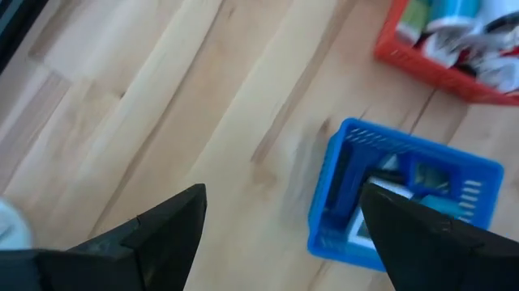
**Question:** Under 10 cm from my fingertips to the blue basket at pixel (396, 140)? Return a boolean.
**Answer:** False

